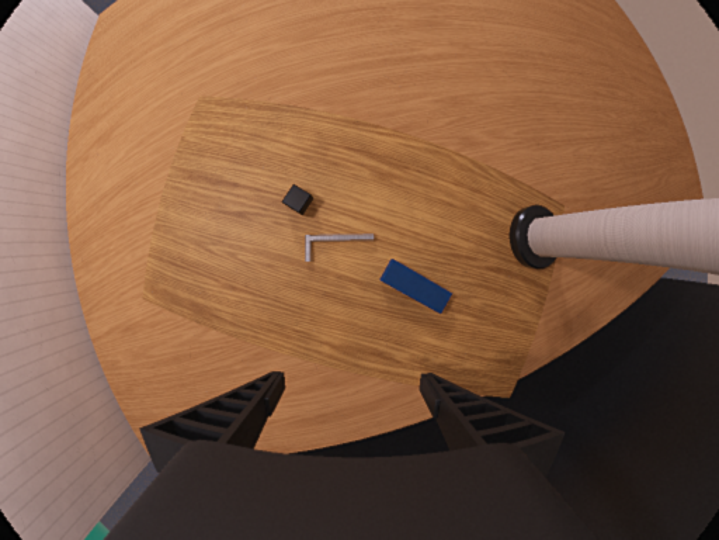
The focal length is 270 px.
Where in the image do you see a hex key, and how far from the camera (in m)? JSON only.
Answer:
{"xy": [333, 239], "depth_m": 0.309}

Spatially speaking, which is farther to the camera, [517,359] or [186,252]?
[517,359]

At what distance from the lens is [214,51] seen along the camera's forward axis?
28.6 cm

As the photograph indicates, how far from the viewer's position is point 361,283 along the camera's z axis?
1.055 feet

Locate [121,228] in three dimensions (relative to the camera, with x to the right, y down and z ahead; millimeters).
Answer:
(-372, -65, 300)

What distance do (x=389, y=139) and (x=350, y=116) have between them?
60 millimetres

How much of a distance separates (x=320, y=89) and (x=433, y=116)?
0.15m

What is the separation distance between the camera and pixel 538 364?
13.56 inches

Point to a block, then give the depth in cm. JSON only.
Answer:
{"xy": [416, 286], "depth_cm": 30.7}

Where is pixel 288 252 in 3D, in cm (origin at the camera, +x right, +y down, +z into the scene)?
(-8.5, -2.1, 31.5)

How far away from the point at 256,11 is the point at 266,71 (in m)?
0.16

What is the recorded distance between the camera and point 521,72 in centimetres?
31.1

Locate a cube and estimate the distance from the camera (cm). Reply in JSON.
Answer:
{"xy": [298, 198], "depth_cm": 28.7}

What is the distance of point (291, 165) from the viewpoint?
1.009 ft

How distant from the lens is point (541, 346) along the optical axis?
34.2 centimetres

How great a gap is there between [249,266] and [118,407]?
0.43 m

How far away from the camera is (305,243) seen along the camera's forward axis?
0.31 meters

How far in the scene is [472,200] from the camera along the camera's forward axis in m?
0.32
